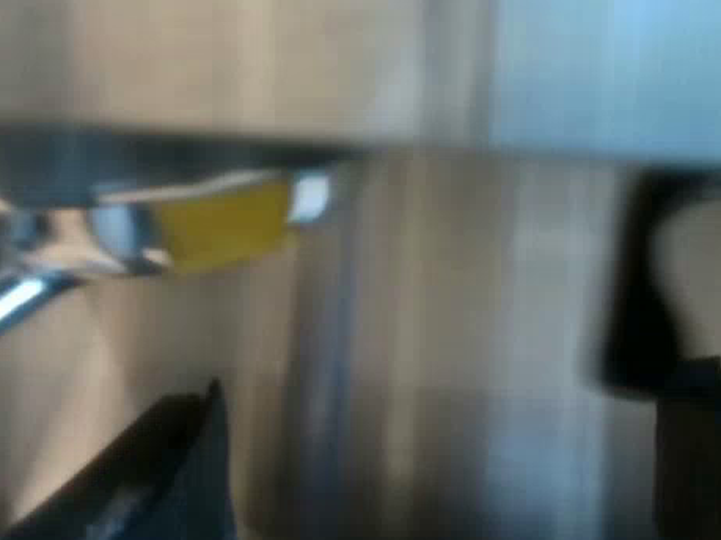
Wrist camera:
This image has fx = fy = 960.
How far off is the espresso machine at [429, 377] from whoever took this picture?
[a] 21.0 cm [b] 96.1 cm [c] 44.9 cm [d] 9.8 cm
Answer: [a]
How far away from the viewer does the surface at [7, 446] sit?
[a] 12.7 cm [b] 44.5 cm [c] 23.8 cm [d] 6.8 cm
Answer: [c]
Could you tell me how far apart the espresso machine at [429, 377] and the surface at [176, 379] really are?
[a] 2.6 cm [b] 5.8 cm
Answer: [b]
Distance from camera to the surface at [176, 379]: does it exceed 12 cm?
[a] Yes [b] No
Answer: [a]
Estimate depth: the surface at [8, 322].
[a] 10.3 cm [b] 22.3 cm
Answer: [b]
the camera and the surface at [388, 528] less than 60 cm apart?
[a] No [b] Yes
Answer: [b]
